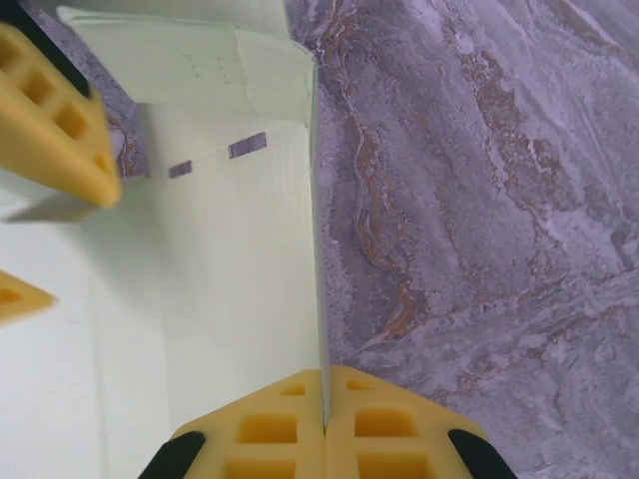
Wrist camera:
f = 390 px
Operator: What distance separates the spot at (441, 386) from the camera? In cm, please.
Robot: Estimated at 21.6 cm.
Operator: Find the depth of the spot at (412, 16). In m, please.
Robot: It's roughly 0.260 m from the lens.
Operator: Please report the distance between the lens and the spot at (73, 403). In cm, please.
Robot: Maybe 18.5 cm.
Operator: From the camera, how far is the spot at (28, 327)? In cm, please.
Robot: About 18.9 cm from the camera.
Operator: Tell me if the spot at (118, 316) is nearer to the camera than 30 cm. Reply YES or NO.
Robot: YES.
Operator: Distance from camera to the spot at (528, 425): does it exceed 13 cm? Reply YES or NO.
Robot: YES.
